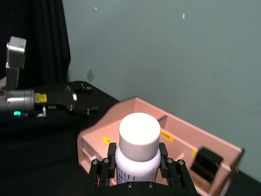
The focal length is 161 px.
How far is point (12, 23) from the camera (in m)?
0.852
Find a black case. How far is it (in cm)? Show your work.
Location: (205, 163)
Edge pixels: (200, 176), (212, 151)
Size in the image = √((212 - 200)² + (176 - 151)²) = 28 px
True size ≈ 4.5 cm
Distance = focal length · true size / size in the image = 161 · 4.5 / 28 = 25.9 cm
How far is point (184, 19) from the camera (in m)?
0.449
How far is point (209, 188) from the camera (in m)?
0.260
